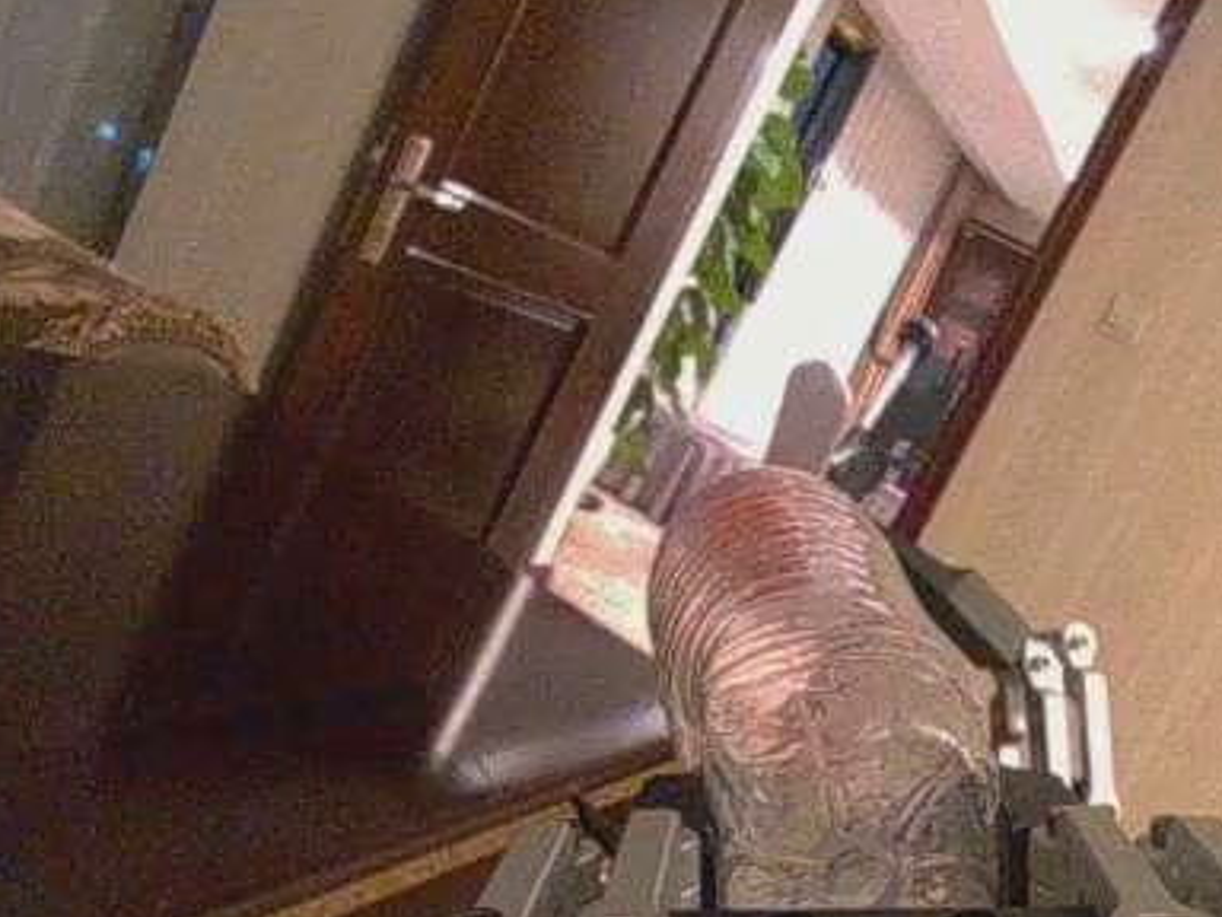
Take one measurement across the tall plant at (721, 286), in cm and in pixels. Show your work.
True size ≈ 107.1 cm
Edges: (630, 468), (797, 135)
Apparent size = √((797 − 630)² + (468 − 135)²) = 373 px
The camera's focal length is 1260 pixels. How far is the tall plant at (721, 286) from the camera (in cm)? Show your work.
Distance from the camera = focal length × true size / apparent size = 1260 × 107.1 / 373 = 361.8 cm
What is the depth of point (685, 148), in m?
2.78
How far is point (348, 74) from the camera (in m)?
2.28
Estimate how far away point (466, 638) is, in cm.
69.3
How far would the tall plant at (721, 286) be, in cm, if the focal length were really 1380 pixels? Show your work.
Distance from the camera = focal length × true size / apparent size = 1380 × 107.1 / 373 = 396.2 cm
